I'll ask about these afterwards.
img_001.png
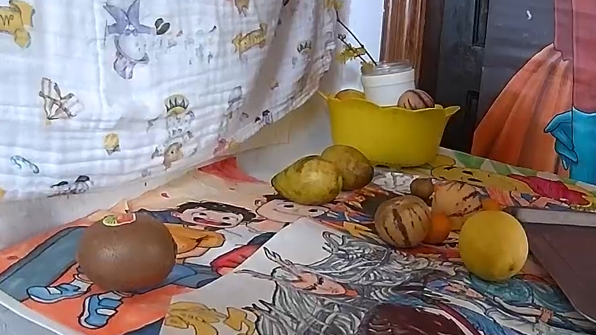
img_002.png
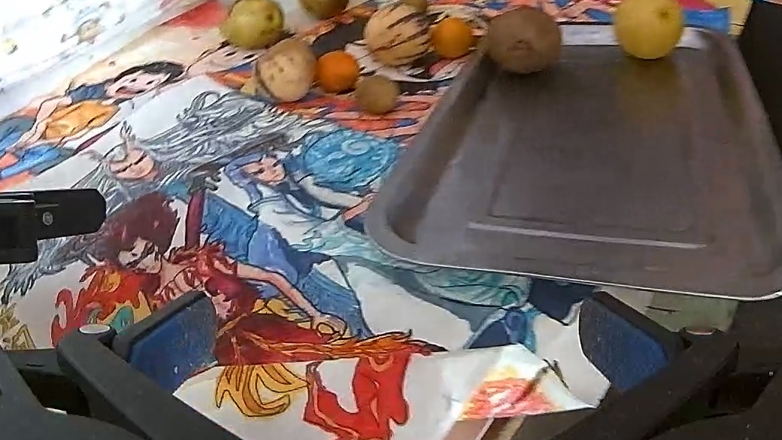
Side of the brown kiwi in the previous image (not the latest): left.
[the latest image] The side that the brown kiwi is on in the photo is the right.
